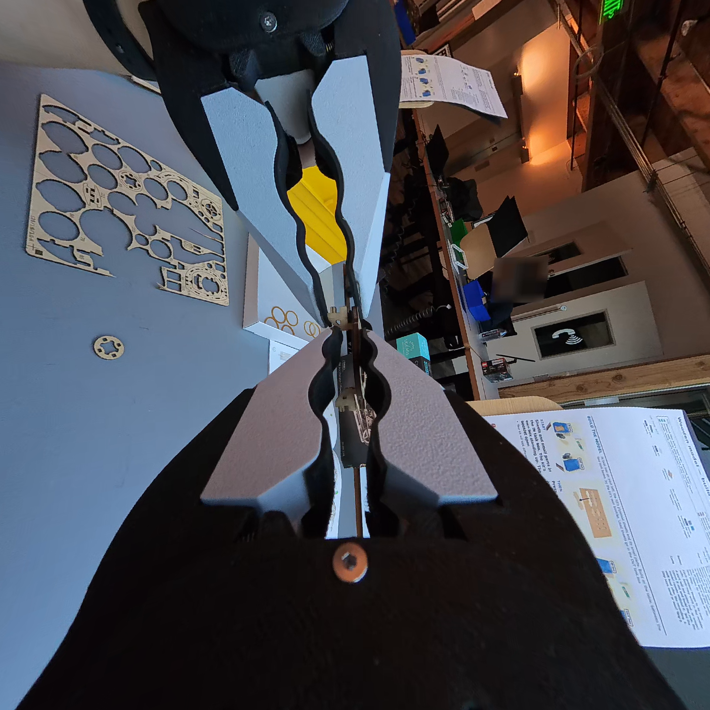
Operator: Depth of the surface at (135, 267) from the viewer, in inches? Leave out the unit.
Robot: 12.0
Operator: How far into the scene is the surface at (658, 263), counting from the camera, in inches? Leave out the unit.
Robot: 146.4
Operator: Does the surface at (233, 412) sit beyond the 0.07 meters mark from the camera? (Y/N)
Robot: Y
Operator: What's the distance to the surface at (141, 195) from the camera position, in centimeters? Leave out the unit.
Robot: 33.0
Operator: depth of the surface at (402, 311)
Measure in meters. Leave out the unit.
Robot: 2.995
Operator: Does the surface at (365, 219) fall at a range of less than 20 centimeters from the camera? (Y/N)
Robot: Y
